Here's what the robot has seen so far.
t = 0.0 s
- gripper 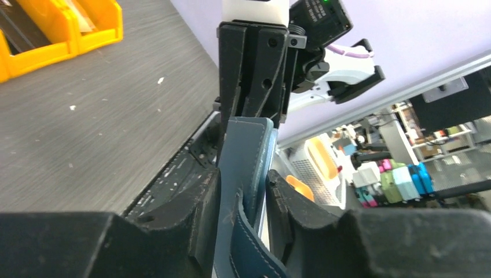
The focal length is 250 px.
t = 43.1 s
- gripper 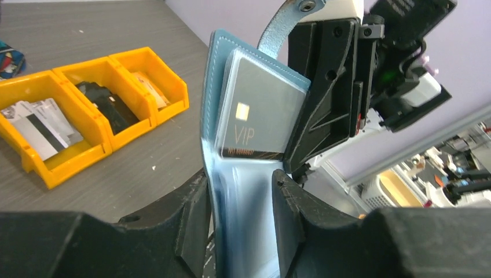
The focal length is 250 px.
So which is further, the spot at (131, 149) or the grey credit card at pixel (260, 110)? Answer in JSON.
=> {"answer": "spot at (131, 149)"}
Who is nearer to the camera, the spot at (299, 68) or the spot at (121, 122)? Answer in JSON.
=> {"answer": "spot at (299, 68)"}
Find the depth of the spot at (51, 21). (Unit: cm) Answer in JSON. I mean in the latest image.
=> {"answer_cm": 60.3}
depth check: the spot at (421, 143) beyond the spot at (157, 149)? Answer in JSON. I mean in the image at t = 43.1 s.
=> {"answer": true}
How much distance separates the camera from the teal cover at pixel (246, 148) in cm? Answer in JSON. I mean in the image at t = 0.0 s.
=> {"answer_cm": 14.4}
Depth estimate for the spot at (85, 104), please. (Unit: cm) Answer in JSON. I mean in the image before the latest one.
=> {"answer_cm": 45.2}
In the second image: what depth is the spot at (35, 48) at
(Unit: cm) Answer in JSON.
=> {"answer_cm": 54.3}
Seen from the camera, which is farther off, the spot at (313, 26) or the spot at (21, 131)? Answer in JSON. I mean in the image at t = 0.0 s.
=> {"answer": "spot at (21, 131)"}
